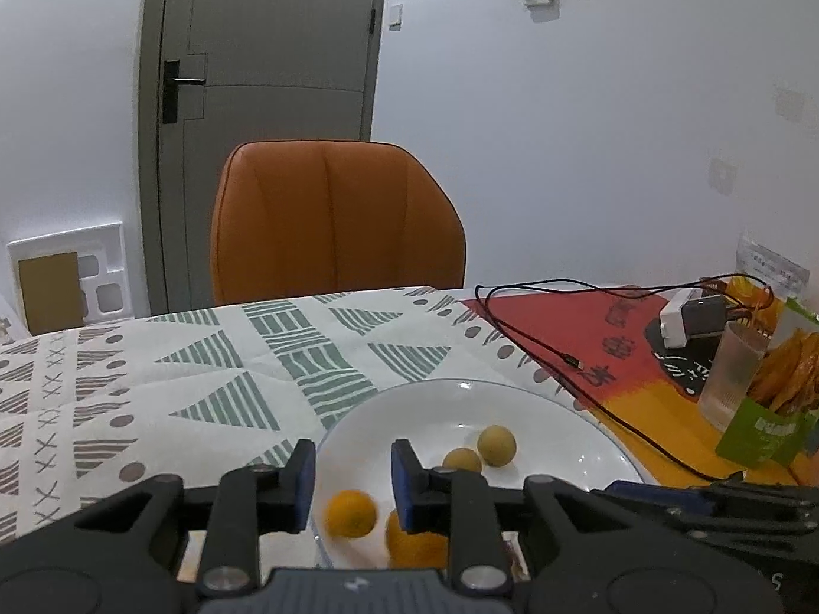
Along the camera's viewing axis, the small orange fruit @ <352, 509> is 8 inches out.
The span of the small orange fruit @ <352, 509> from edge to edge is 1 inch.
